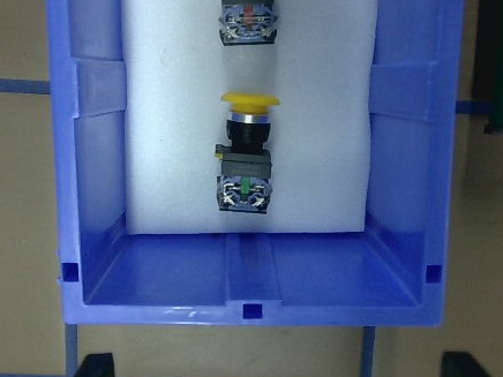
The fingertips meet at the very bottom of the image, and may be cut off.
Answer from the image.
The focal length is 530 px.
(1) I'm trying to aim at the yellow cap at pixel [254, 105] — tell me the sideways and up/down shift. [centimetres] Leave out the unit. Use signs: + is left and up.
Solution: +0.4, +8.0
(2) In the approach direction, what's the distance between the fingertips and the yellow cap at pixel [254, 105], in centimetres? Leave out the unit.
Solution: 19.4
